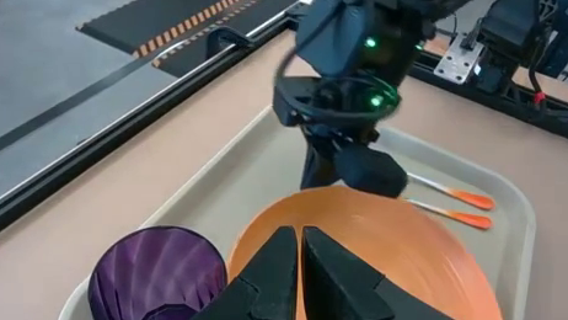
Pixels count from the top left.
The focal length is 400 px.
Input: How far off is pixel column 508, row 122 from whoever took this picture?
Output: 728 mm
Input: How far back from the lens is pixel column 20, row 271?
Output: 381 mm
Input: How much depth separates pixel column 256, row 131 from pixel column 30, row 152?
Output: 1000 mm
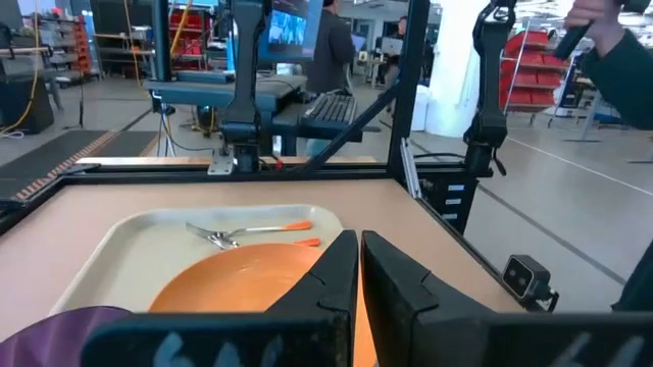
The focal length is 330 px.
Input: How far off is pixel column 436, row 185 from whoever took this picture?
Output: 876 mm
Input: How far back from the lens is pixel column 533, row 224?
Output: 2617 mm
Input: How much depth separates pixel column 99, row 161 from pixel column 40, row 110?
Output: 2710 mm
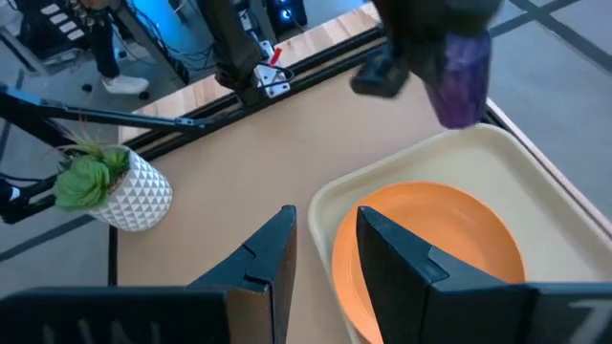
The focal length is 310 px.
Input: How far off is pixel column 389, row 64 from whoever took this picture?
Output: 275 mm
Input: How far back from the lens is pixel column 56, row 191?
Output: 514 mm
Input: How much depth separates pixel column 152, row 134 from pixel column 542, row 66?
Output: 786 mm
